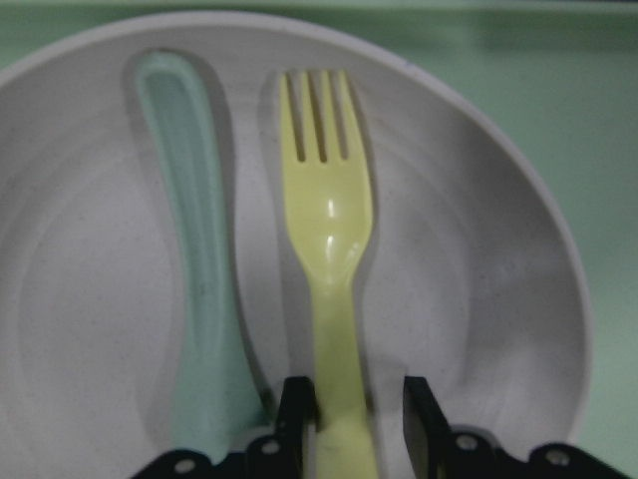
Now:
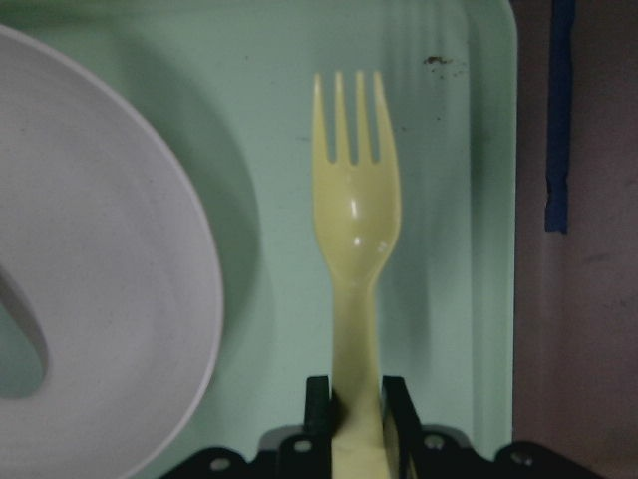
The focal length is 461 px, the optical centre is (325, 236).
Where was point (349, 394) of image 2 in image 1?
moved
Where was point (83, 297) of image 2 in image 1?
[380, 379]
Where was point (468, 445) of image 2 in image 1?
on the gripper
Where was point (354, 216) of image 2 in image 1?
moved
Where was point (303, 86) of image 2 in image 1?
out of view
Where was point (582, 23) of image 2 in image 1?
out of view
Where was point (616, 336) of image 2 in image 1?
out of view
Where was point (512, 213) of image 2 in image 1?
out of view
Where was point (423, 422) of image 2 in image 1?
on the gripper
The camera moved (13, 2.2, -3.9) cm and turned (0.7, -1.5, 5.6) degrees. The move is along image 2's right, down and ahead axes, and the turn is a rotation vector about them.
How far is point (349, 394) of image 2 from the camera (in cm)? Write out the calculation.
Same point in image 1: it moved, so can't triangulate
Estimated depth ≈ 14.6 cm
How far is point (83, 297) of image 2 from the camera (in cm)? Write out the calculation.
Same point in image 1: (380, 379)
Lens distortion: small
Without the rotation = (380, 379) rotated by (-0.7, 1.5, -5.6) degrees = (407, 379)
Parallax in x = 407 - 83 = 324 px
Pixels from centre = 407 - 325 = 82 px
Depth = (focal length · move right - pixels from centre · move ahead) / parallax = (461 · 13 - 82 · (-3.9)) / 324 = (5993 - (-319.8)) / 324 = 6312.8 / 324 = 19.5 cm
